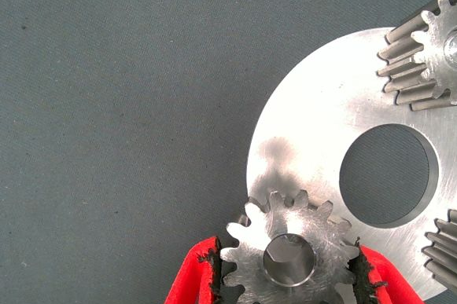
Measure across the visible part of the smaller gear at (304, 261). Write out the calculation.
Physical size ≈ 3.5 cm
Opposite edges: (230, 247), (348, 270)
Apparent size = √((348 - 230)² + (270 - 247)²) = 120 px
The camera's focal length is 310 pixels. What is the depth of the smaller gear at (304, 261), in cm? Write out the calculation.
Depth = focal length × physical size / apparent size = 310 × 3.5 / 120 = 9.0 cm
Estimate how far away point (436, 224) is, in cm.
15.4
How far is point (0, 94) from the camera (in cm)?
13.4
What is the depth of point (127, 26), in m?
0.135
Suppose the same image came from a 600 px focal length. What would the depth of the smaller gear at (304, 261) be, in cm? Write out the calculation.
Depth = focal length × physical size / apparent size = 600 × 3.5 / 120 = 17.5 cm
